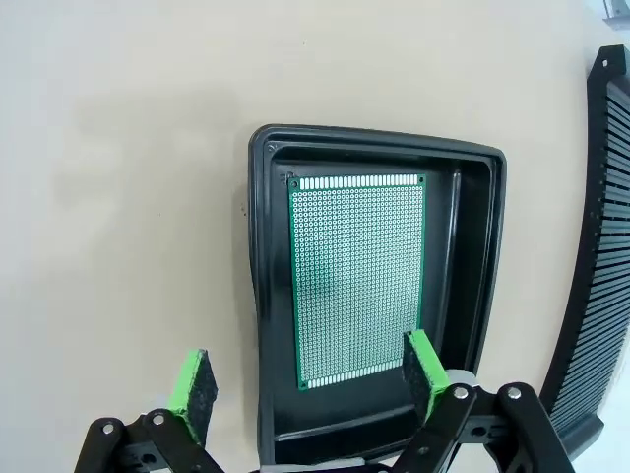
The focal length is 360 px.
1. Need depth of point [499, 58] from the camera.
0.199 m
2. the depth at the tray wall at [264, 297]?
0.144 m
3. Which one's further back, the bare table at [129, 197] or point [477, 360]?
point [477, 360]
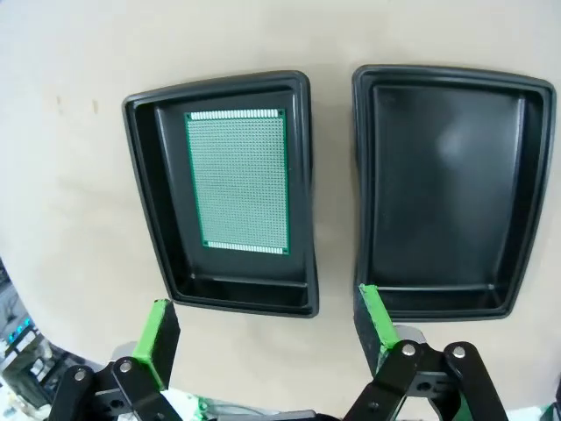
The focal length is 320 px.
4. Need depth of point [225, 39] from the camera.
0.202 m
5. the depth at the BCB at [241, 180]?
0.246 m
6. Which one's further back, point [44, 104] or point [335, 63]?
point [44, 104]
